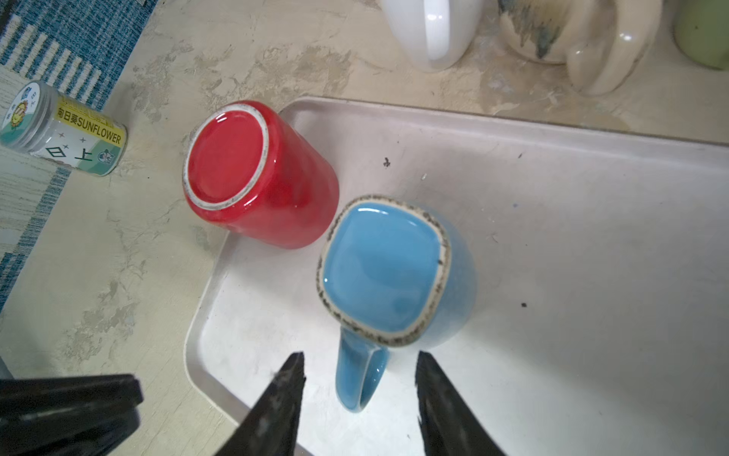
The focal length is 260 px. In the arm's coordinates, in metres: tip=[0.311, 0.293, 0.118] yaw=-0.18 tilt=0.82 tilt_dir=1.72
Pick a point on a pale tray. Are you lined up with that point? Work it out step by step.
Pale tray: pixel (551, 276)
Spot straight below the gripper: (407, 342)
Offset right in the picture: about 0.096 m
Offset up in the picture: about 0.042 m
Picture right, in the arm's axes = (cos(yaw), sin(yaw)) = (cos(-0.18), sin(-0.18)) = (0.984, -0.179)
Picture up, in the arm's axes = (-sin(yaw), cos(yaw)) = (0.179, 0.984)
Move = offset right * picture right + offset up * picture up = 0.096 * (0.984, -0.179) + 0.042 * (0.179, 0.984) = (0.102, 0.024) m
Target = tip + move = (0.311, 0.293) + (0.102, 0.024) = (0.413, 0.317) m
Distance to move = sqrt(0.102^2 + 0.024^2) = 0.105 m
Lined up (within 0.02 m)? 0.105 >= 0.02, so no
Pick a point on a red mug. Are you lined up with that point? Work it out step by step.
Red mug: pixel (237, 166)
Spot straight below the gripper: (407, 342)
Offset right in the picture: about -0.092 m
Offset up in the picture: about 0.103 m
Picture right, in the arm's axes = (cos(yaw), sin(yaw)) = (cos(-0.18), sin(-0.18)) = (0.984, -0.179)
Picture up, in the arm's axes = (-sin(yaw), cos(yaw)) = (0.179, 0.984)
Move = offset right * picture right + offset up * picture up = -0.092 * (0.984, -0.179) + 0.103 * (0.179, 0.984) = (-0.072, 0.118) m
Target = tip + move = (0.311, 0.293) + (-0.072, 0.118) = (0.239, 0.411) m
Distance to move = sqrt((-0.072)^2 + 0.118^2) = 0.138 m
Lined up (within 0.02 m)? 0.138 >= 0.02, so no
